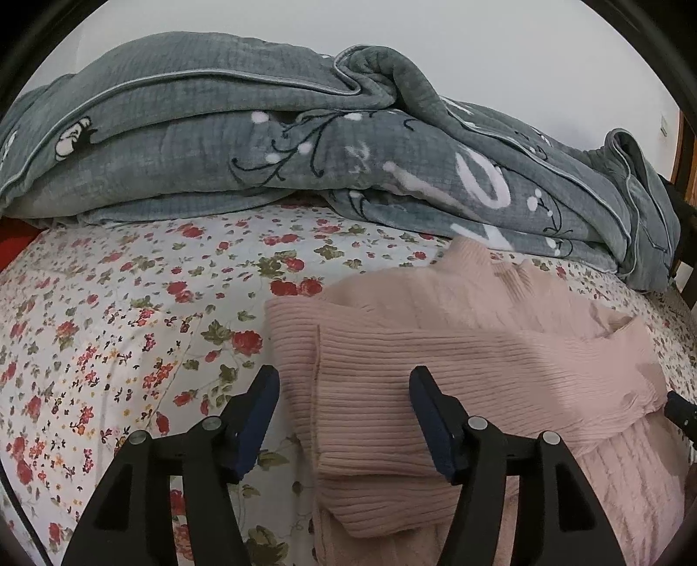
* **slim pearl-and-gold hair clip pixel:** no slim pearl-and-gold hair clip in view
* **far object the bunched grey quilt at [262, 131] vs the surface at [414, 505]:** the bunched grey quilt at [262, 131]
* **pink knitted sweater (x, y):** [479, 348]
